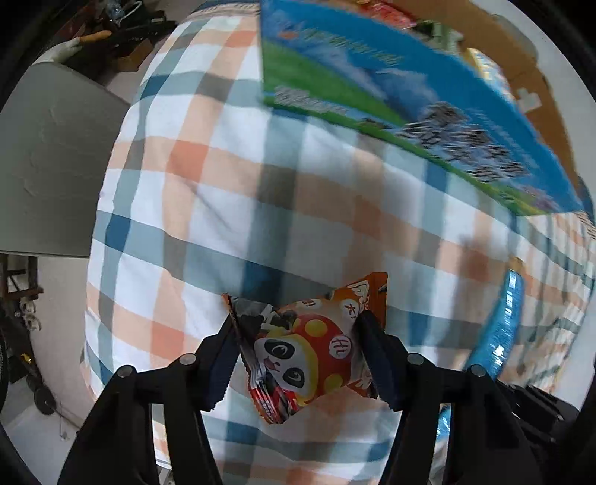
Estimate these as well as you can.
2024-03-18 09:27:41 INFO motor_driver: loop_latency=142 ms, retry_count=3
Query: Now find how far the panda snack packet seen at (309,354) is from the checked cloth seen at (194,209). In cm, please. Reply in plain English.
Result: ~12.2 cm
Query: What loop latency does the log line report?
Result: The log line reports a loop latency of 142 ms.
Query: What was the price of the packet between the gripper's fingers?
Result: The photo cannot show this.
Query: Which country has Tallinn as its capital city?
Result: Estonia.
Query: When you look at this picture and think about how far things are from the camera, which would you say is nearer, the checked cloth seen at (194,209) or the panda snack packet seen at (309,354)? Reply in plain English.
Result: The panda snack packet is nearer.
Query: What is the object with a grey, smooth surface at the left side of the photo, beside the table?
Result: A chair.
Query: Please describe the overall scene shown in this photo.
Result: A black gripper is positioned around a shiny, colourful packet on a table covered with a checked cloth. An open cardboard box with a blue and green printed side stands nearby, with some items inside it. A shiny blue wrapped object lies to the right, and part of a grey chair is visible on the left.
